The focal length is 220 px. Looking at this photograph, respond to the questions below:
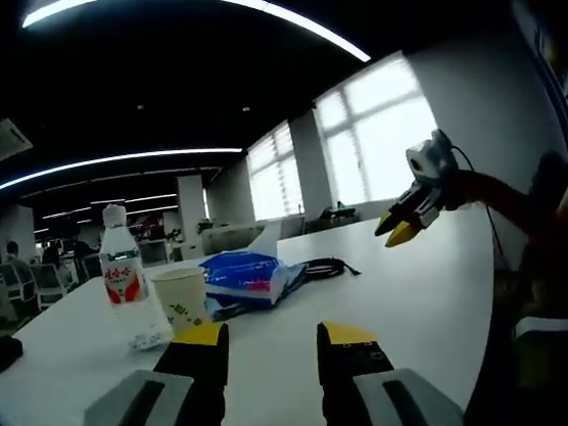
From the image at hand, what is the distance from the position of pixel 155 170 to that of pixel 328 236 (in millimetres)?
4991

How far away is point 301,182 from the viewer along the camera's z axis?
3751 millimetres

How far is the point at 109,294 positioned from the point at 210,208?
5.930 metres

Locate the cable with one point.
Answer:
(325,267)

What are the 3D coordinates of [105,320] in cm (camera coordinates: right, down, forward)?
(-34.0, 20.0, 26.8)

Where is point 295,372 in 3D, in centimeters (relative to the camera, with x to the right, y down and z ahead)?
(1.1, 13.9, 15.3)

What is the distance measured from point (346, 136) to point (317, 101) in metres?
0.940

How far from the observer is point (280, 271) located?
333 mm

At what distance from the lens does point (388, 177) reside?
2.486 meters

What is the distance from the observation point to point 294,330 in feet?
0.768

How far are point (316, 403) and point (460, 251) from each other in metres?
0.457

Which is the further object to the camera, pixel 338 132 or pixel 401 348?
pixel 338 132

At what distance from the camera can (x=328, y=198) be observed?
3290mm

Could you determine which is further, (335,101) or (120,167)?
(120,167)

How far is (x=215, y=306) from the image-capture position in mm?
299

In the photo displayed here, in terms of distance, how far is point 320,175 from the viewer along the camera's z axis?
3.383 m

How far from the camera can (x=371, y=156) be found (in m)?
2.666

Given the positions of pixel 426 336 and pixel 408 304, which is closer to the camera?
pixel 426 336
